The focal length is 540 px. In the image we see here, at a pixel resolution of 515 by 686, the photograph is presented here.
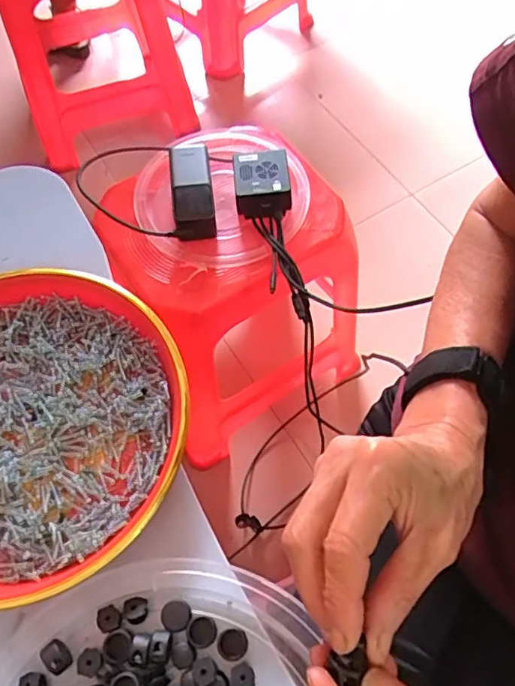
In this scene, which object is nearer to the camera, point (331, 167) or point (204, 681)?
point (204, 681)

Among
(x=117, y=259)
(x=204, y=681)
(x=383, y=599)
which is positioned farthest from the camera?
(x=117, y=259)

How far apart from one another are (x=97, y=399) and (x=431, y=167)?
1701mm

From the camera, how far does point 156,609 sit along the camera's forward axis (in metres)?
0.328

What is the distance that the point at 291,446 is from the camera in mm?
1104

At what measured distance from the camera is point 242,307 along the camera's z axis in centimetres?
73.7

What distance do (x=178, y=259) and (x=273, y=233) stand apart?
13.1 centimetres

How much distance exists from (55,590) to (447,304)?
29.8 centimetres

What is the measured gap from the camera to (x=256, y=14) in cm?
154.8

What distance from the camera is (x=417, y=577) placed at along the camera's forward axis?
0.238 m

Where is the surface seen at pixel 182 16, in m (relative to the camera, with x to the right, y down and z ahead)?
(-0.211, -0.918, 1.524)

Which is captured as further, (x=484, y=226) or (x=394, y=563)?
(x=484, y=226)

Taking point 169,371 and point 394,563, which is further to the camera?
point 169,371

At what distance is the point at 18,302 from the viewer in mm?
408

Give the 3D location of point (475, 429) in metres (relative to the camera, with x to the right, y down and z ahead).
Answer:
(0.116, 0.046, 0.291)

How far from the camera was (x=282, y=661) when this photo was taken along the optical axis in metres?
0.312

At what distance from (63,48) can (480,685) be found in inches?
69.01

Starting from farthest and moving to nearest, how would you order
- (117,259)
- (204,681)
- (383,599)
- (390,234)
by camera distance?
(390,234), (117,259), (204,681), (383,599)

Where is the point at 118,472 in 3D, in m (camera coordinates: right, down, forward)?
(-0.091, 0.085, 0.359)

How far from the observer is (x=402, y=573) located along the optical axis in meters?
0.237

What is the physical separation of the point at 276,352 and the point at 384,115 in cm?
107.0

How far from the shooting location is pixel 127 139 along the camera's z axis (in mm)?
1470

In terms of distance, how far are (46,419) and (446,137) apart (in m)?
1.797
